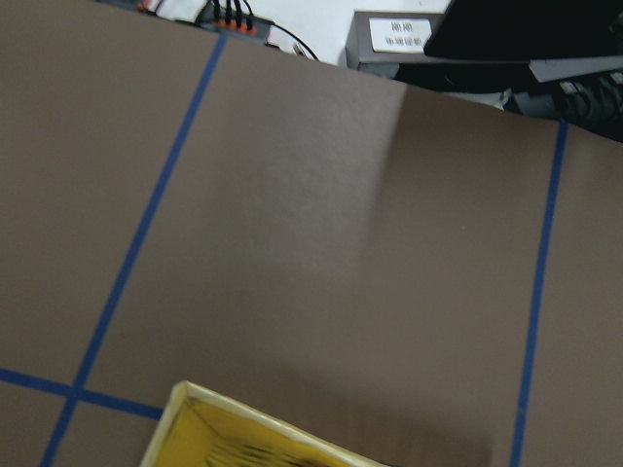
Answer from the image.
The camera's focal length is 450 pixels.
Distance of the point at [566, 255] from camera < 0.6 meters? (Y/N) Y
Camera-wise, the point at [38, 114] or the point at [612, 160], which is closer? The point at [38, 114]
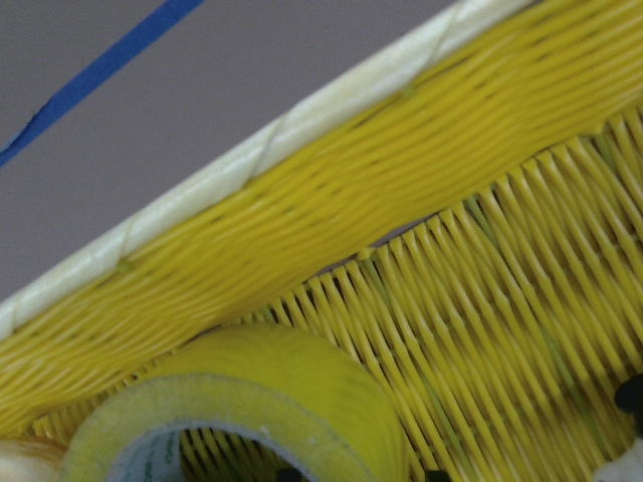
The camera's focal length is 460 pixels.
Distance of the point at [176, 407] from camera < 0.2 meters? (Y/N) Y
Camera-wise, the point at [89, 344] or the point at [270, 139], which is closer? The point at [270, 139]
